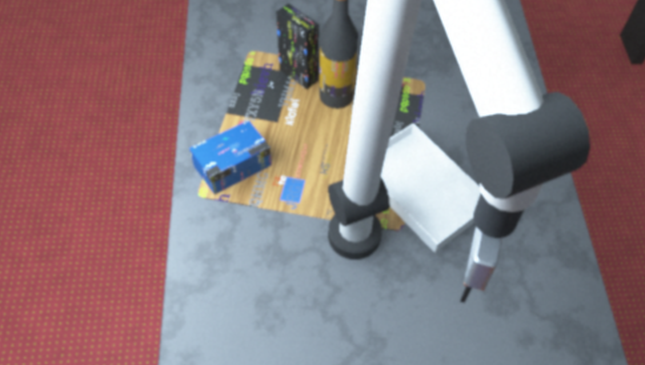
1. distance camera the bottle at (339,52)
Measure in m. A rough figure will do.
1.3m
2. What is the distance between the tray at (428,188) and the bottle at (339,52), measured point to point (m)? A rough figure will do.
0.3m
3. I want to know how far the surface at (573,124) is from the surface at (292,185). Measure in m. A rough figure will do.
0.8m
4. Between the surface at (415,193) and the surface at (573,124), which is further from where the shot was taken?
the surface at (415,193)
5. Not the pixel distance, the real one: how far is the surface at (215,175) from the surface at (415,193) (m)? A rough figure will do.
0.4m
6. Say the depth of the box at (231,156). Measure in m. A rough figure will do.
1.3m
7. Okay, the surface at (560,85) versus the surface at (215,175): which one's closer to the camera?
the surface at (215,175)
